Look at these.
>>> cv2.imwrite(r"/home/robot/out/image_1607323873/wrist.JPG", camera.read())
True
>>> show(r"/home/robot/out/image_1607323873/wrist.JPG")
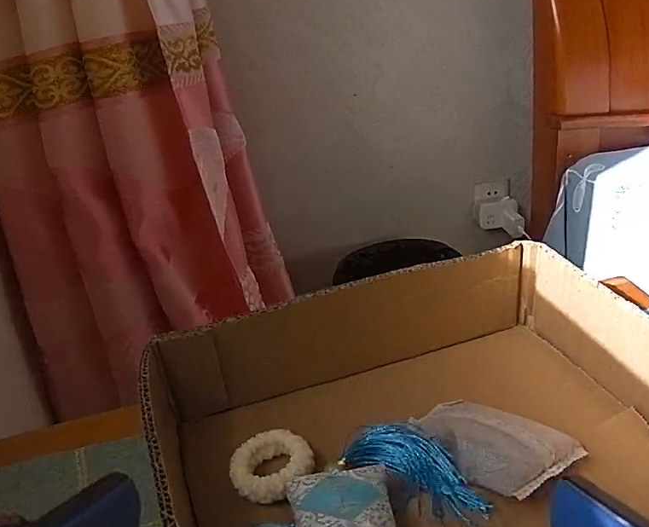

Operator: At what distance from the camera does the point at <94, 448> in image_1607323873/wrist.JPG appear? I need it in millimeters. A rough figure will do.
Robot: roughly 359 mm
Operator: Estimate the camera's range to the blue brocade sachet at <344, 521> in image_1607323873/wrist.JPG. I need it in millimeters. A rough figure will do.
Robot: roughly 246 mm
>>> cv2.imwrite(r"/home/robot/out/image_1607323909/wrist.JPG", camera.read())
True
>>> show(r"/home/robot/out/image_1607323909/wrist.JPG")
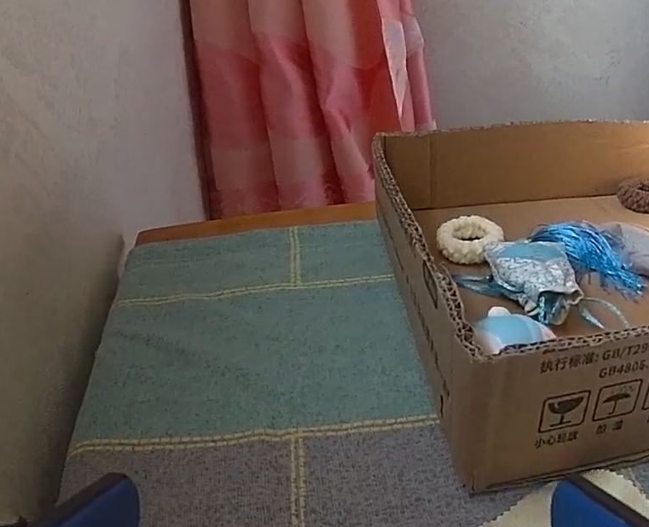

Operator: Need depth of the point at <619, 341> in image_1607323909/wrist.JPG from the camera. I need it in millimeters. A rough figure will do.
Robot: roughly 211 mm
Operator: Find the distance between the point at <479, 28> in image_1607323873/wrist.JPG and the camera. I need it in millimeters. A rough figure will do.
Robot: roughly 1168 mm
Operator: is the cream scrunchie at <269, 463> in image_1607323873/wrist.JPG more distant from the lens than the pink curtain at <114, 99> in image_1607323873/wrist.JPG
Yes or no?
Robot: no
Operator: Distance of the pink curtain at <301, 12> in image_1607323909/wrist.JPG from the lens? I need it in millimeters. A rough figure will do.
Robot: roughly 768 mm
